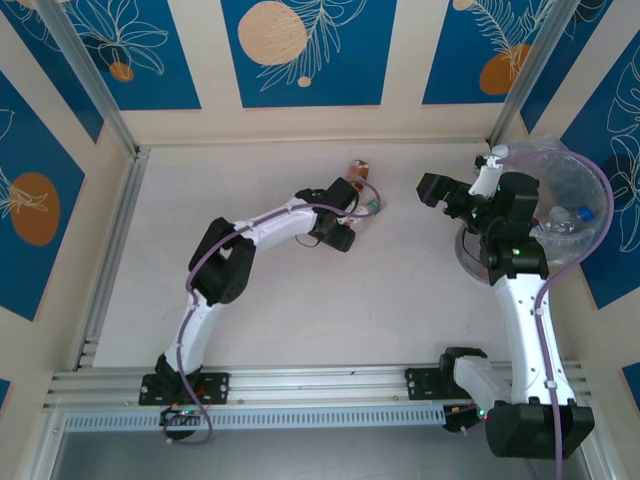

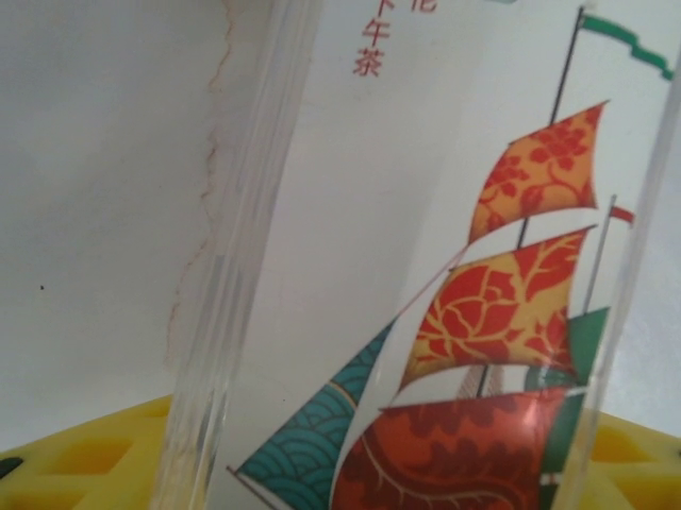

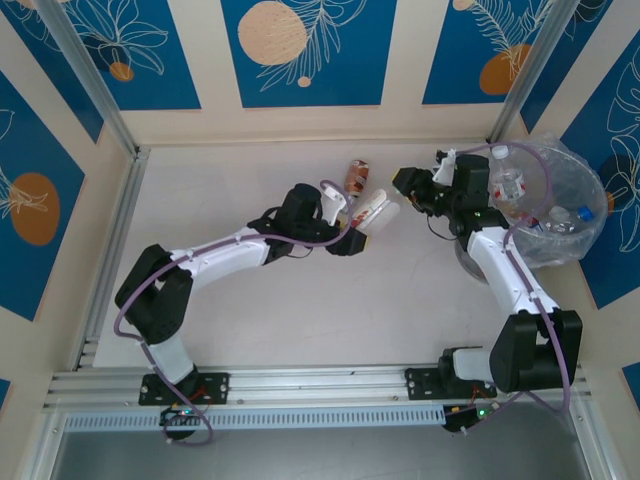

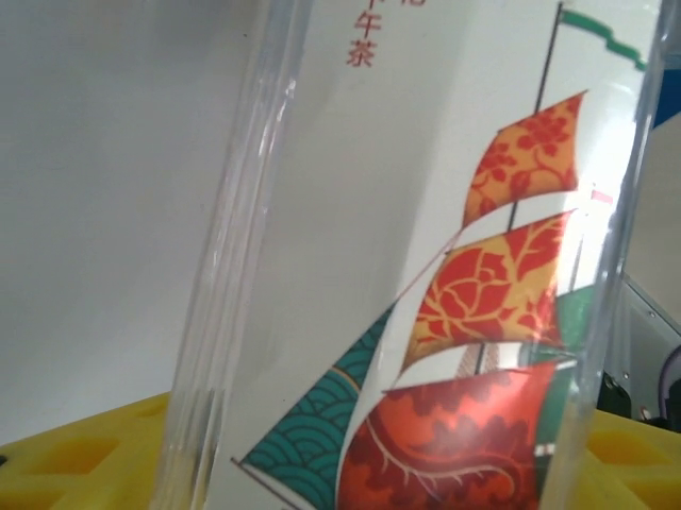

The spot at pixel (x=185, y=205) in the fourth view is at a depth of 28.2 cm.
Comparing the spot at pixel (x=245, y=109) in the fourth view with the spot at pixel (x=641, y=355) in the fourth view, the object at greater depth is the spot at pixel (x=641, y=355) in the fourth view.
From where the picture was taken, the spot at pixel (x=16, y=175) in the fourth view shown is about 23.5 cm away.
